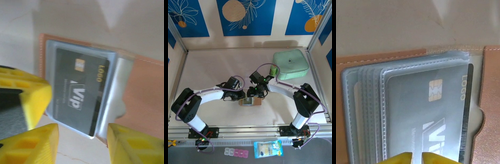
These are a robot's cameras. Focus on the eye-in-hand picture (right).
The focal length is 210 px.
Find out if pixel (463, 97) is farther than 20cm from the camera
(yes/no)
no

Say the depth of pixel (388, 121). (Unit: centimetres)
9.4cm

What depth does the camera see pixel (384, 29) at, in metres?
0.097m

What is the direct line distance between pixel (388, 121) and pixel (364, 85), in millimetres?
20mm

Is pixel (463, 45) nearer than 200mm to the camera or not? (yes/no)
yes

